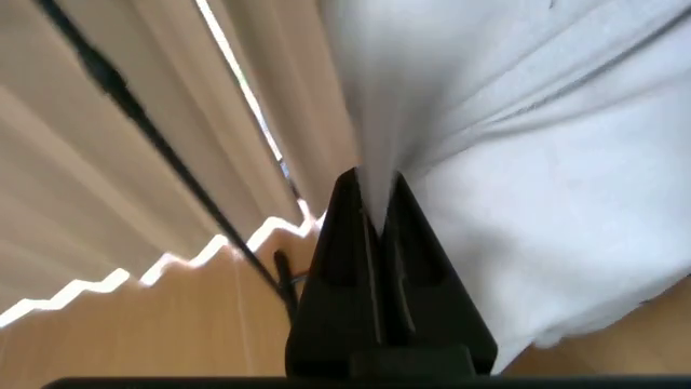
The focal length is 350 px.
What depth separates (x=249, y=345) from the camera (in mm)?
1016

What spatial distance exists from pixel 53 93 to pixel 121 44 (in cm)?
18.2

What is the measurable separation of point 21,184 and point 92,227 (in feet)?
0.692

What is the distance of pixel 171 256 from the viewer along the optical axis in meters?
1.168

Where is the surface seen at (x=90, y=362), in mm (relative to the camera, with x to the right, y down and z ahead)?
(-777, 522, 1072)

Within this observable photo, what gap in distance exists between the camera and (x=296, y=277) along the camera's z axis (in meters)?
1.082

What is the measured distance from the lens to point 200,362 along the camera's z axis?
3.320ft

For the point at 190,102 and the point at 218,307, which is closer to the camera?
the point at 190,102

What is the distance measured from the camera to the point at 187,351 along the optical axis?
1.038m

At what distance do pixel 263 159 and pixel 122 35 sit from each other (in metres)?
0.412

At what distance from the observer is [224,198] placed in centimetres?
100.1

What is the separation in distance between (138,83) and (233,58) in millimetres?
188

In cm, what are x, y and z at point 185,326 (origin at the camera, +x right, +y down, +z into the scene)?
(-48.4, 41.2, 107.9)

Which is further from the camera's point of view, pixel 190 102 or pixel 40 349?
pixel 40 349

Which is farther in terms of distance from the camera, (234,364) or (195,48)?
(234,364)

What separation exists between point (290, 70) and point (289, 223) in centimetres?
49.4

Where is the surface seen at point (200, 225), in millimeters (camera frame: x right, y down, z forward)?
(-444, 98, 1100)

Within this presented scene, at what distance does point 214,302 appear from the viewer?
3.603ft

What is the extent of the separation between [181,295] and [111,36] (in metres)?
0.816

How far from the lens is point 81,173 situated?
808 mm

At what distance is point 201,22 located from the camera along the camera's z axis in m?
0.642
